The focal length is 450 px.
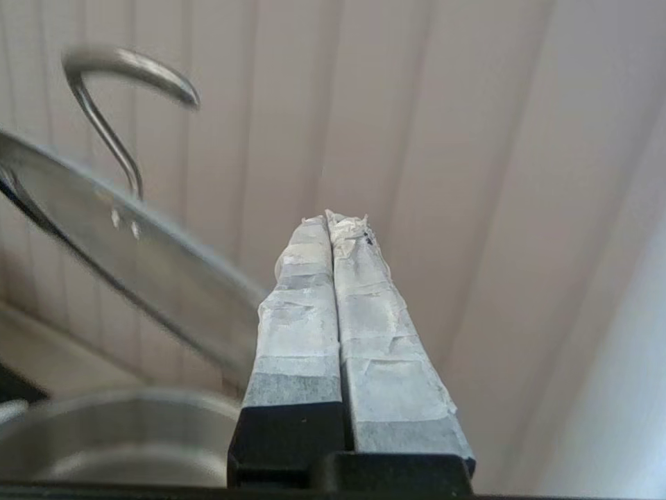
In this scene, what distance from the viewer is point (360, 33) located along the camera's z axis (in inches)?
13.35

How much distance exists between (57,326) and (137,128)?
380 millimetres

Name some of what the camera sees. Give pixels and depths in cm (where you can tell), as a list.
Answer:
- lid (125, 237)
- pot (111, 430): 44.0 cm

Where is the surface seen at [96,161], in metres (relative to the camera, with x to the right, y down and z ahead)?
(-0.284, -0.106, 0.507)

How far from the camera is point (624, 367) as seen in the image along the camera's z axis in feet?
1.070

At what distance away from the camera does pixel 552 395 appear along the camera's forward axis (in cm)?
35.2

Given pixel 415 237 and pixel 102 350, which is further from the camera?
pixel 102 350

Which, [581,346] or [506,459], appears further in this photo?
[506,459]

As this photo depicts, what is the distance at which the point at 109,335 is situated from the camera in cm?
60.0

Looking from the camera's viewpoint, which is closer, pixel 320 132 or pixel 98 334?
pixel 320 132

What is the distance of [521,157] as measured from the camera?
12.45 inches

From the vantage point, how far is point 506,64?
30.5 centimetres

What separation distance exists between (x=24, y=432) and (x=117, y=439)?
3.55 inches

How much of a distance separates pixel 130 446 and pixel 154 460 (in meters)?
0.029

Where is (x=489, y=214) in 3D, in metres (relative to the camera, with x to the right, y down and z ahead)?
(0.113, -0.026, 0.335)

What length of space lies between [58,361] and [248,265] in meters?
0.378

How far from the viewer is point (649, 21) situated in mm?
271

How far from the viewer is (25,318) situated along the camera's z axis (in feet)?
2.204
